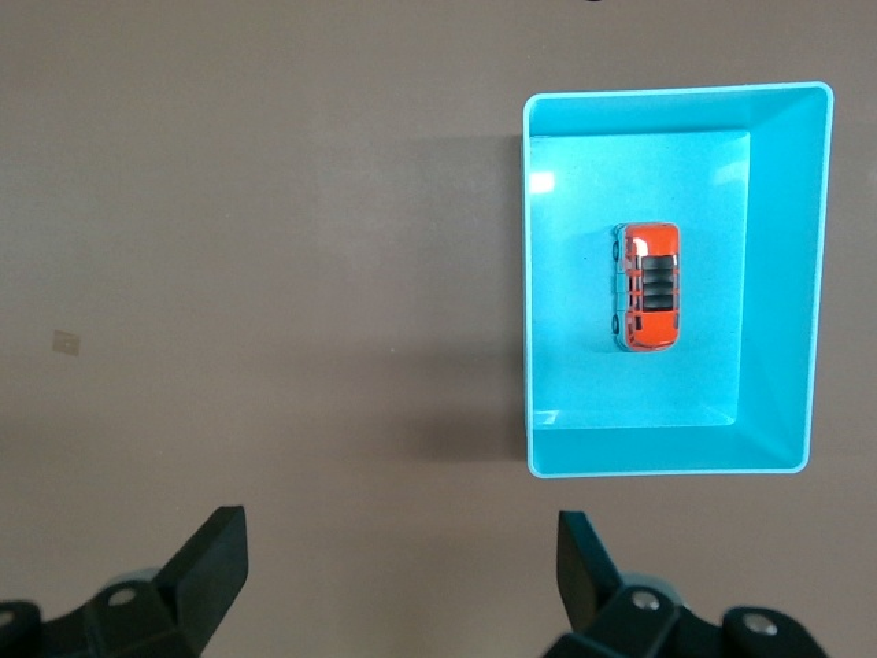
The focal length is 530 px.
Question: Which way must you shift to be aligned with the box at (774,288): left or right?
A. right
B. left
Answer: A

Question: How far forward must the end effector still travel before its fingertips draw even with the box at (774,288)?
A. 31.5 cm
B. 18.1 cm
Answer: A

